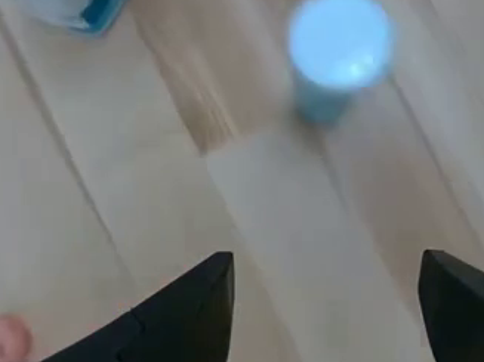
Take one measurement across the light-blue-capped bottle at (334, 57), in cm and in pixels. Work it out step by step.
Actual span: about 2.6 cm
Edge pixels: (289, 57), (391, 57)
Apparent span = 391 - 289 = 102 px
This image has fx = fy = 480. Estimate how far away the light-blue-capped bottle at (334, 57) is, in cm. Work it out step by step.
Distance from the camera = focal length * actual span / apparent span = 480 * 2.6 / 102 = 12.2 cm
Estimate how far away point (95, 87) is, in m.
0.183
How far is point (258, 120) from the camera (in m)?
0.183
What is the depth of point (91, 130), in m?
0.183
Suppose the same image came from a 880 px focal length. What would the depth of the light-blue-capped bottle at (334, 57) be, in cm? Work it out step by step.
Distance from the camera = focal length * actual span / apparent span = 880 * 2.6 / 102 = 22.4 cm
